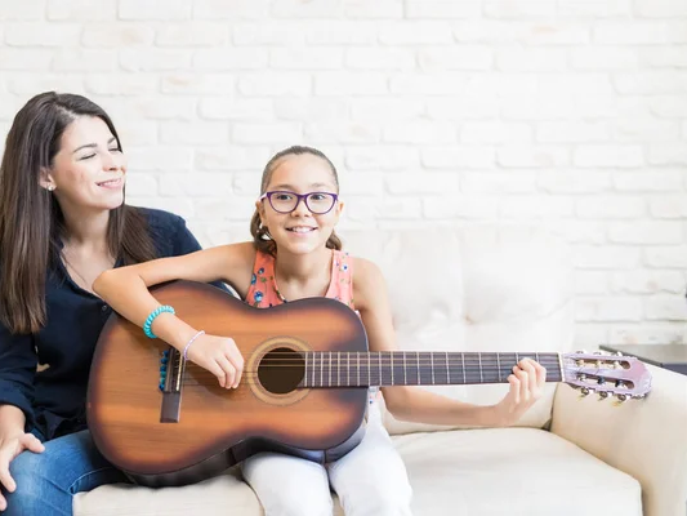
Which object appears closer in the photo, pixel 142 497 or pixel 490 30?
pixel 142 497

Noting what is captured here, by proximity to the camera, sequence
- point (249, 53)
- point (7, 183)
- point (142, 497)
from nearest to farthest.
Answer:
1. point (142, 497)
2. point (7, 183)
3. point (249, 53)

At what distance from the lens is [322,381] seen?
5.05ft

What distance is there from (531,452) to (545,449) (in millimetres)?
49

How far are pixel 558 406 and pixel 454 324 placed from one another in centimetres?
33

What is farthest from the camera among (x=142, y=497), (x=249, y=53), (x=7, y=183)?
(x=249, y=53)

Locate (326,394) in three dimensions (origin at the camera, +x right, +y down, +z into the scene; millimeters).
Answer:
(-33, 266, 1540)

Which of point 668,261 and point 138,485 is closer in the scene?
point 138,485

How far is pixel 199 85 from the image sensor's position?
8.04ft

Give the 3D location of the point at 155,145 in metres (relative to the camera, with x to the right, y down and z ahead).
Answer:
(-0.59, -0.35, 2.46)

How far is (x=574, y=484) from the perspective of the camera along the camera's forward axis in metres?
1.57

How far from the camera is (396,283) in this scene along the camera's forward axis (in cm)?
205

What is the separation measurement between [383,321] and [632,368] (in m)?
0.54

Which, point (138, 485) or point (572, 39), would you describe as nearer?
point (138, 485)

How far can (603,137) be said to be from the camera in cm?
250

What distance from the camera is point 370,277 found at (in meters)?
1.82

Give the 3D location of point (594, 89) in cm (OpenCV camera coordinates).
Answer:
(79, -53, 249)

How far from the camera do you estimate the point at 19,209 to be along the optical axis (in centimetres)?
180

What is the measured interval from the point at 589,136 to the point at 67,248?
5.27ft

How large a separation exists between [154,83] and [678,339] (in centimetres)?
185

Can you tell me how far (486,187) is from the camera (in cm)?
250

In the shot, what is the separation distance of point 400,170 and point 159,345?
44.1 inches

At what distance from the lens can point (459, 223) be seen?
250 centimetres
